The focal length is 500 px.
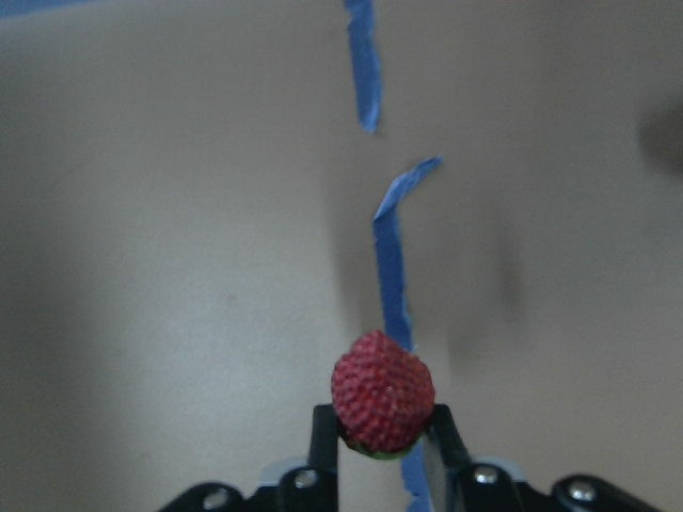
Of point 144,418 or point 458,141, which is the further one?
point 144,418

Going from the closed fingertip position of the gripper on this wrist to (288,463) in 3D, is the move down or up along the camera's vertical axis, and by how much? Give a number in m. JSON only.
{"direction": "down", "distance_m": 0.021}

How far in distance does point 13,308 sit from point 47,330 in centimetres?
1.5

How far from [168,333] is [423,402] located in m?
0.102

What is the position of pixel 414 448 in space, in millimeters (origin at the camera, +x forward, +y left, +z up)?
(192, -28, -74)

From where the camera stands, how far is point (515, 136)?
174 mm

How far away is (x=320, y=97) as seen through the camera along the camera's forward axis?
0.573 feet

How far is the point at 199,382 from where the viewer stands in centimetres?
19.3

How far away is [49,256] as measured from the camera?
0.188 metres

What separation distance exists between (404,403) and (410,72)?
0.364 feet

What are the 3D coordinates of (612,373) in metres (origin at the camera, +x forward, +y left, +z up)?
(0.185, -0.101, -0.044)

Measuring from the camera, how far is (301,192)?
7.08 inches

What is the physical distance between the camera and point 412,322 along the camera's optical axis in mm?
185

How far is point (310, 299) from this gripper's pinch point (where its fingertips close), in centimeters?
5.5

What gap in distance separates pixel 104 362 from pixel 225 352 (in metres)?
0.049

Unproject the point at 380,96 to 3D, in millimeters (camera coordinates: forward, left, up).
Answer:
(174, -13, 57)

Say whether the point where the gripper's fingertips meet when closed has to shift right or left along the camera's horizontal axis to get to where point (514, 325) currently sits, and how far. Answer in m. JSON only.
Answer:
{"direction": "right", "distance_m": 0.052}

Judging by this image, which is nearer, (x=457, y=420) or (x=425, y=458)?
(x=425, y=458)

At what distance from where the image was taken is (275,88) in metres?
0.175

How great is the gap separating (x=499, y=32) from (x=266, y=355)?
5.63 inches

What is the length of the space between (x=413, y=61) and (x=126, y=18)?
102 mm

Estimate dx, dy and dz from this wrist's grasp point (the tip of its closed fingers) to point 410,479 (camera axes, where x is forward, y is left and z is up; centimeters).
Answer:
(3.5, -1.4, -3.0)

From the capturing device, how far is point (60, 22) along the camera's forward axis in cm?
17.5

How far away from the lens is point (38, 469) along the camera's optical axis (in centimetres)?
20.3
